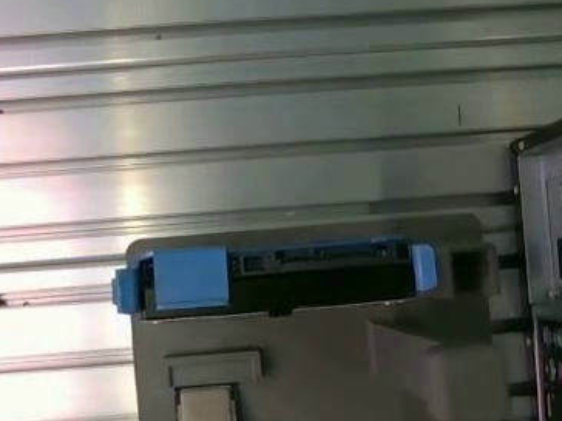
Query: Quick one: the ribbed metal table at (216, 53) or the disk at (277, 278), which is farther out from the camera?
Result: ribbed metal table
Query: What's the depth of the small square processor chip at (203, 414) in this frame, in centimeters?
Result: 34.9
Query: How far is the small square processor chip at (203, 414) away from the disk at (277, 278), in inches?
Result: 6.5
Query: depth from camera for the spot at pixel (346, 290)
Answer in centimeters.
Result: 22.4
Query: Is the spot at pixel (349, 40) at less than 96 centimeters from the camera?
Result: Yes
